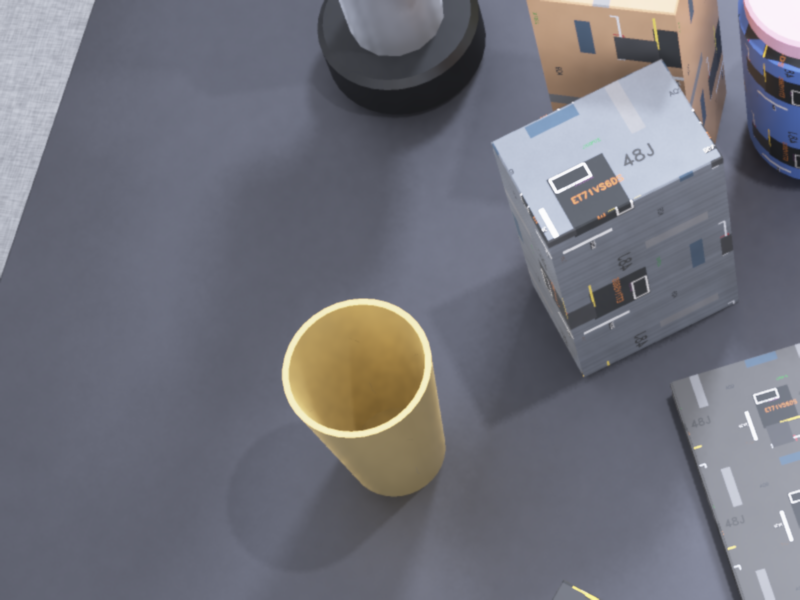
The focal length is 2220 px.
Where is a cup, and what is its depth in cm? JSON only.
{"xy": [366, 389], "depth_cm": 115.9}
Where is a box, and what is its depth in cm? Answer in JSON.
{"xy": [621, 216], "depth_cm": 104.4}
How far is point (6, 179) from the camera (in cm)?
232.9
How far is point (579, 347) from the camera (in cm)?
114.0
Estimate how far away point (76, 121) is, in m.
1.304
